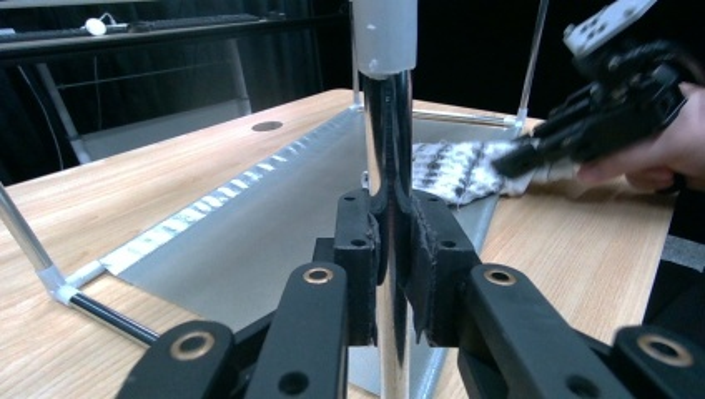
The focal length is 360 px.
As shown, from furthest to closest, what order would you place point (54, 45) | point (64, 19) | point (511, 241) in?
point (64, 19) > point (54, 45) > point (511, 241)

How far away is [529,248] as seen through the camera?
280 millimetres

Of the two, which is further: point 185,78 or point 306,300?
point 185,78

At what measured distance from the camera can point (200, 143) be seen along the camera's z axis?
53.8 centimetres

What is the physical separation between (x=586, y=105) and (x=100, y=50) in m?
1.291

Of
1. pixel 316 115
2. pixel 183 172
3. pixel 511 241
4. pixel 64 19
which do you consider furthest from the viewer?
pixel 64 19

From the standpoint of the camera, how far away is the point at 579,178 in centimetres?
31.1

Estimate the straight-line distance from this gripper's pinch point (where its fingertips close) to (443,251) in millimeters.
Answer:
39

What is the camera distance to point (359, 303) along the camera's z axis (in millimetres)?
81

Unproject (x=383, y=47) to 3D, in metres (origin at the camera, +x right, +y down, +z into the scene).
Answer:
(0.006, -0.032, 0.076)

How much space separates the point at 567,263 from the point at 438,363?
0.135m

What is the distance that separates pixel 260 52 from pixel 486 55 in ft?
4.235

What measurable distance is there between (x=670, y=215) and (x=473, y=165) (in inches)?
6.87

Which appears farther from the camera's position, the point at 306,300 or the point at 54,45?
the point at 54,45

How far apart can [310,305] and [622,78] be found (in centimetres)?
30.6

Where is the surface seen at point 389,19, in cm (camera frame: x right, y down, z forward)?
(0.8, -3.7, 7.4)

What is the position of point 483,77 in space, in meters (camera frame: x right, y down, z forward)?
(0.404, -0.383, 1.119)

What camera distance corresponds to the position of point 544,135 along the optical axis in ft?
1.095

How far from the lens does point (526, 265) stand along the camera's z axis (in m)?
0.264

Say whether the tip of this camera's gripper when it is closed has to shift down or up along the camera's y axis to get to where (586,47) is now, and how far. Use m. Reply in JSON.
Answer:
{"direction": "up", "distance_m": 0.118}

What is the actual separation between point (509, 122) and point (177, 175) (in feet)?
1.530

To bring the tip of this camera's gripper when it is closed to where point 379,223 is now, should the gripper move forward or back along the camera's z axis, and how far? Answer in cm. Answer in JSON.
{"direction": "back", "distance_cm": 2.2}

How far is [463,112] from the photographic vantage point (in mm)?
593

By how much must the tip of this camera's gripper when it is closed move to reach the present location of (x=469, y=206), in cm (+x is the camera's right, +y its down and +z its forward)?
(9.9, -0.1, 22.4)

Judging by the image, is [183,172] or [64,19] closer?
[183,172]

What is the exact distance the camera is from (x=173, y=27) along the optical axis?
1251 mm

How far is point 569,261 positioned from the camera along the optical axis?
26.5 centimetres
